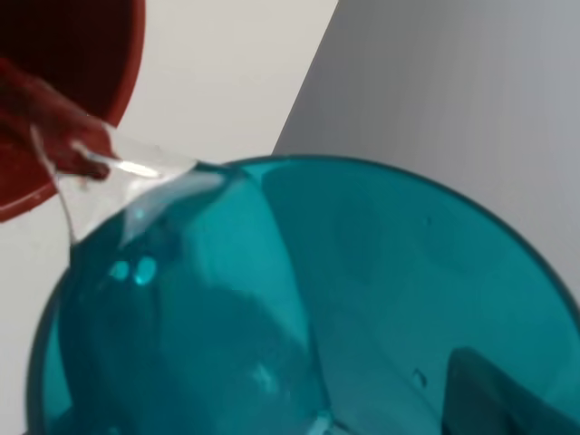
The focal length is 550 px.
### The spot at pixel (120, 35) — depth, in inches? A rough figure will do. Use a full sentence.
Relative to the camera, the spot at pixel (120, 35) sits at a depth of 5 inches.

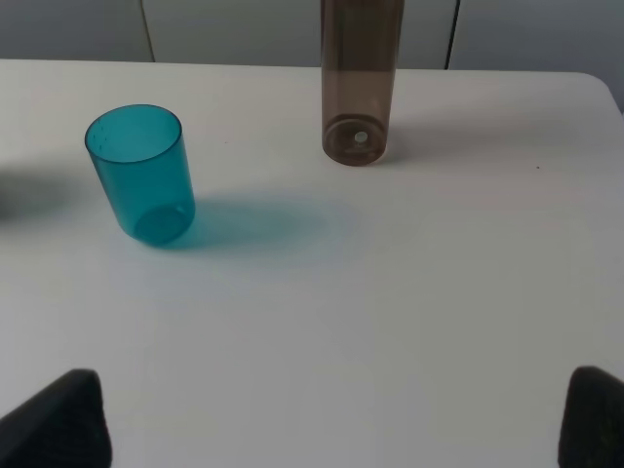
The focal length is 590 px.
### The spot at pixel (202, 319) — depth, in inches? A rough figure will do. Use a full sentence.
Relative to the camera, the spot at pixel (202, 319) sits at a depth of 17 inches.

